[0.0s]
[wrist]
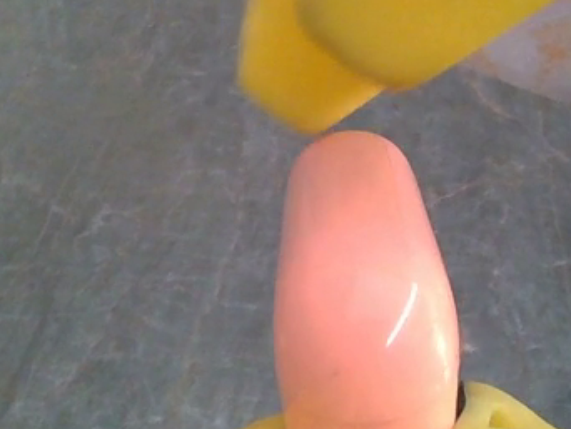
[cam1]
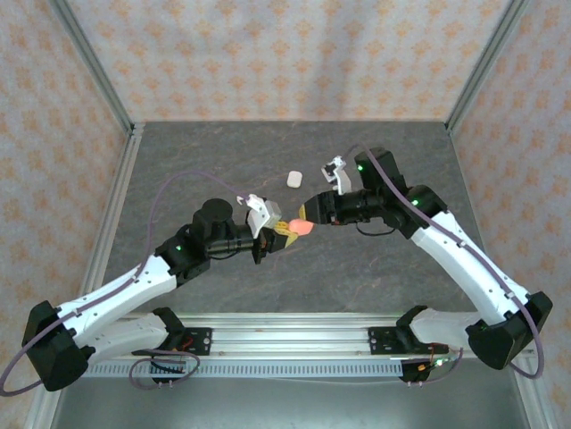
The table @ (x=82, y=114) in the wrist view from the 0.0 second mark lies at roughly 530 mm from the camera.
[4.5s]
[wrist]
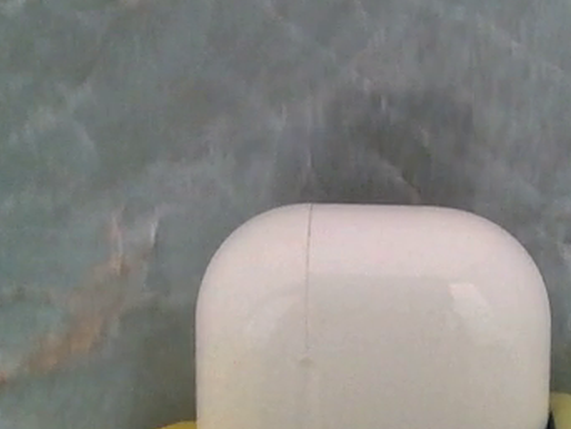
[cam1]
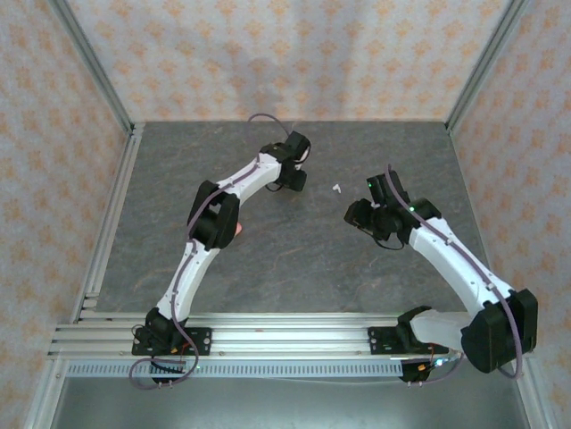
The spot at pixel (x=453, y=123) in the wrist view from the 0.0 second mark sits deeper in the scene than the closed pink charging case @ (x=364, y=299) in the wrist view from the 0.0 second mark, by 510 mm.
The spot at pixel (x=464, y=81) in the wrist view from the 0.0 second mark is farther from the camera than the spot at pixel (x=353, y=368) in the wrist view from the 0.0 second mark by 568 mm.
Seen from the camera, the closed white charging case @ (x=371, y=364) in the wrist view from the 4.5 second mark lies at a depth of 73 mm.
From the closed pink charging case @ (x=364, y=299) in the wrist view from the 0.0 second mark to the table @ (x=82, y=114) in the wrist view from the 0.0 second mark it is 497 mm.
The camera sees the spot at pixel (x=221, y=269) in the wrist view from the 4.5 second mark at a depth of 78 mm.
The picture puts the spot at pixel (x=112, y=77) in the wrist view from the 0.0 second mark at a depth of 569 mm.
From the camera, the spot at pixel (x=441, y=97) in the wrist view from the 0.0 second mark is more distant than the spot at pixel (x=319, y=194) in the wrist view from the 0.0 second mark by 515 mm.
